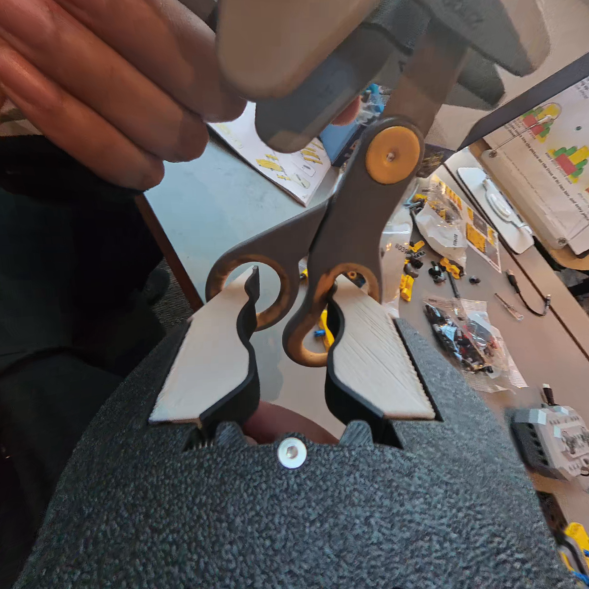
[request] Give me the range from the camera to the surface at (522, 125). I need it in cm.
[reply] about 42.9 centimetres
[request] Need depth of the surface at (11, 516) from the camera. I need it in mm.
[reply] about 158 millimetres
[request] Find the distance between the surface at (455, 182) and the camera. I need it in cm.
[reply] about 51.7 centimetres
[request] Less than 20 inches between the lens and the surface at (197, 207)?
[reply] yes
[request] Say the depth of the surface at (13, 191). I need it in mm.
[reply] about 93 millimetres
